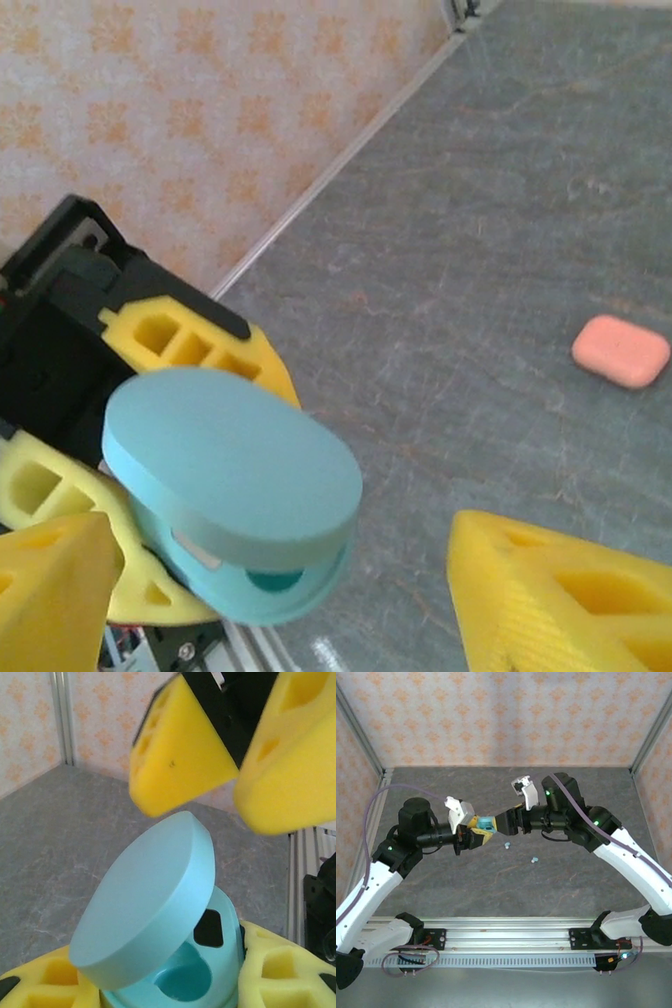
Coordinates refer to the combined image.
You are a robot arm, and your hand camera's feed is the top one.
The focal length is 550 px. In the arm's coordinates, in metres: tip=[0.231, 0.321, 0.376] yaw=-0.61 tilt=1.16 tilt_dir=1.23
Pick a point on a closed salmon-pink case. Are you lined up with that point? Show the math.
Closed salmon-pink case: at (620, 349)
Where the gripper would land if it went straight down: (287, 540)
Gap right in the picture: about 0.094 m
Gap up in the picture: about 0.199 m
Picture right, in the arm's axes = (cos(yaw), sin(yaw)) = (cos(-0.61), sin(-0.61)) = (0.820, -0.573)
Picture up, in the arm's axes = (-sin(yaw), cos(yaw)) = (0.573, 0.820)
Move = gap right * picture right + gap up * picture up = 0.094 * (0.820, -0.573) + 0.199 * (0.573, 0.820) = (0.191, 0.109) m
Target = tip + move = (0.231, 0.321) + (0.191, 0.109) = (0.422, 0.430) m
Length of the move = sqrt(0.191^2 + 0.109^2) = 0.220 m
Lined up (within 0.02 m)? 0.220 >= 0.02, so no
